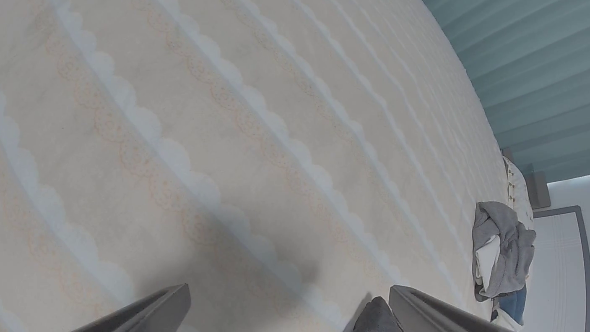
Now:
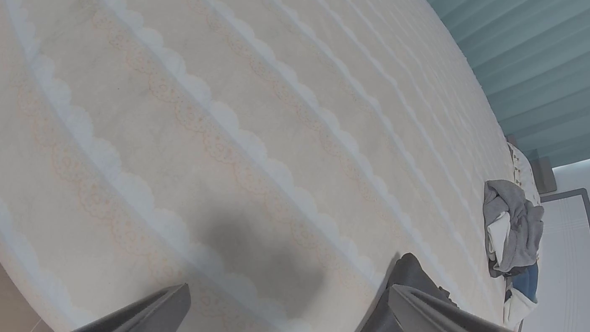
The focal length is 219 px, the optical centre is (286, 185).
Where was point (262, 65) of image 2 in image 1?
[224, 91]
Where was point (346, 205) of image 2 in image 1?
[312, 249]
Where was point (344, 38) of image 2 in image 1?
[329, 53]
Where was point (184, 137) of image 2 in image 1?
[129, 183]
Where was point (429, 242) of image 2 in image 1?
[408, 277]
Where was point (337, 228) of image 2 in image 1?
[299, 275]
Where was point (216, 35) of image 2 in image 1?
[174, 57]
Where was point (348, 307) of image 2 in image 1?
out of view
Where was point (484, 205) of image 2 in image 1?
[474, 228]
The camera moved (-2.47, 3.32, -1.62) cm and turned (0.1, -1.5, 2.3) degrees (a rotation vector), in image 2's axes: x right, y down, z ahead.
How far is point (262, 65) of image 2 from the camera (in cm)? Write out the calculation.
In image 1: (224, 91)
Lens distortion: too large to triangulate
Depth by eye ≈ 17.2 cm
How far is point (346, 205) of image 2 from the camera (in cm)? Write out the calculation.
In image 1: (312, 249)
Lens distortion: small
Corrected for the turn = (312, 249) rotated by (-0.1, 1.5, -2.3) degrees = (320, 248)
Shift in y = 248 − 205 = 43 px
Pixels from centre = 248 − 185 = 63 px
Depth = (focal length × move down − pixels from centre × move ahead) / shift = (219 × 3.32 − 63 × (-1.62)) / 43 = (727.08 − (-102.06)) / 43 = 829.14 / 43 = 19.3 cm
